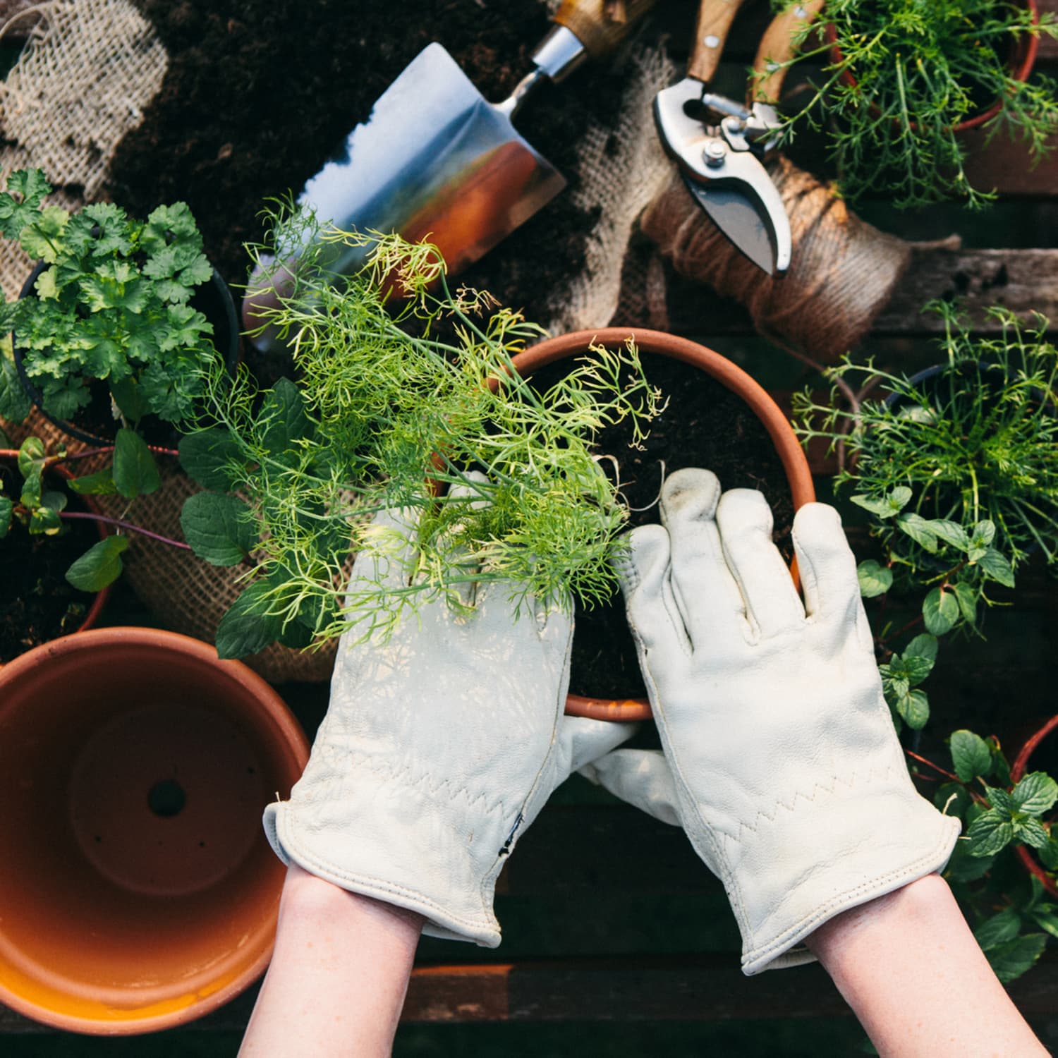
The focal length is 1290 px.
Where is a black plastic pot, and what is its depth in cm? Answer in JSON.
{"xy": [200, 300], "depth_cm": 65.9}
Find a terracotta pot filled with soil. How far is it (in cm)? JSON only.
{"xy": [675, 441], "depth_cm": 66.4}
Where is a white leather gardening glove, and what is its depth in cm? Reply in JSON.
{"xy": [766, 715], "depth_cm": 61.3}
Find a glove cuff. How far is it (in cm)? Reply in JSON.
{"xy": [393, 863], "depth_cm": 57.9}
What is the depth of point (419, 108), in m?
0.678
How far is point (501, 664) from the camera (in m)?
0.623
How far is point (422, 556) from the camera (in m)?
0.586
